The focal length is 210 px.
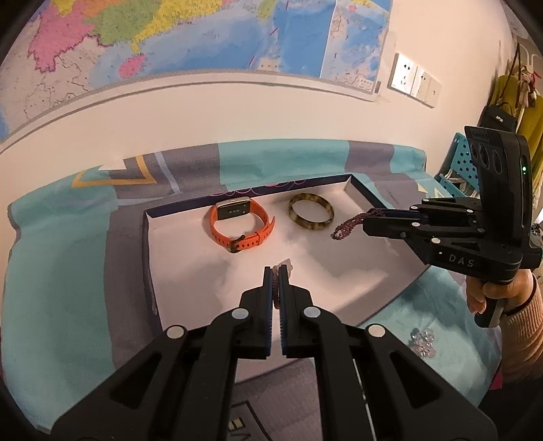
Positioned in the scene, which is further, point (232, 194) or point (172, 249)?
point (232, 194)

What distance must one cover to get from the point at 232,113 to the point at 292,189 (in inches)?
5.56

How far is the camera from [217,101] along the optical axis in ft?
0.82

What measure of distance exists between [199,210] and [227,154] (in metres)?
0.11

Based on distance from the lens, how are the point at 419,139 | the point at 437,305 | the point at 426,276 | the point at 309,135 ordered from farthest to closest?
the point at 419,139
the point at 309,135
the point at 426,276
the point at 437,305

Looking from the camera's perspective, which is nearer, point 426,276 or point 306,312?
point 306,312

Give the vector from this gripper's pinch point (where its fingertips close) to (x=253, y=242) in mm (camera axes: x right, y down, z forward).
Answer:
(-20, -10, 84)

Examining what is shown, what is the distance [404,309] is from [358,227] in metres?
0.13

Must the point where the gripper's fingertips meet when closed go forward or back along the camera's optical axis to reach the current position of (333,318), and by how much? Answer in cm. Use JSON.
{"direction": "back", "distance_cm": 5.6}

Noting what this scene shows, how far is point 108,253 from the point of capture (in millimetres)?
179

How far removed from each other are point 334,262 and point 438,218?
124 mm

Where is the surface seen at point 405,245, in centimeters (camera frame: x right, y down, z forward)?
(17.8, 3.7, 24.0)

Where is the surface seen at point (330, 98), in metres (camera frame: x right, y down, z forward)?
(0.100, -0.209, 0.311)

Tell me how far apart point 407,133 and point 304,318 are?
58.2cm

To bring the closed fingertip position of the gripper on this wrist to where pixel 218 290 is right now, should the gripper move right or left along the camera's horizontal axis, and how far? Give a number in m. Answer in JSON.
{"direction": "left", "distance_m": 0.050}

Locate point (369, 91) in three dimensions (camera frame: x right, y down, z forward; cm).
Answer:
(18.7, -24.9, 32.2)

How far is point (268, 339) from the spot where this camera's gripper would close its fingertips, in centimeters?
6.2

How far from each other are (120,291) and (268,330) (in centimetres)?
17.1

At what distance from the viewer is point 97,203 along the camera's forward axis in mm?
233

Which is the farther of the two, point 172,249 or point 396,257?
point 396,257

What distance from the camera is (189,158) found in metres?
0.27

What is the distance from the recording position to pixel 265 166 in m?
0.33

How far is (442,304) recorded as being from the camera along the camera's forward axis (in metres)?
0.19

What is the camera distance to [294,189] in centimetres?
27.8

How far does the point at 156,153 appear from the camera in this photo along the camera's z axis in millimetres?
251

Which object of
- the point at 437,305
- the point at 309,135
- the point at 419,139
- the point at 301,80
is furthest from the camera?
the point at 419,139

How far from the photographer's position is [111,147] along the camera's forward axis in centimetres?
21.7
